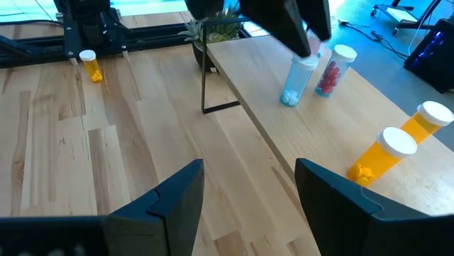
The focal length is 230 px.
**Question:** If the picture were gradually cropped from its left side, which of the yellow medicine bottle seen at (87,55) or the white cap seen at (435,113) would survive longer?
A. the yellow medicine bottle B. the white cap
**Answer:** B.

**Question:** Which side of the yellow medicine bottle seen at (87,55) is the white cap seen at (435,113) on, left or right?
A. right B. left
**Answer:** A.

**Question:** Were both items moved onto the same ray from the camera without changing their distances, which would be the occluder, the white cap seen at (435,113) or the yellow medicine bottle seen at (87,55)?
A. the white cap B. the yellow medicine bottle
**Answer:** A.

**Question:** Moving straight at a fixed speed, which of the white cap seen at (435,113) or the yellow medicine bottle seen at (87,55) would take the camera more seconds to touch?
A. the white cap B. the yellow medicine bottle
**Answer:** B.

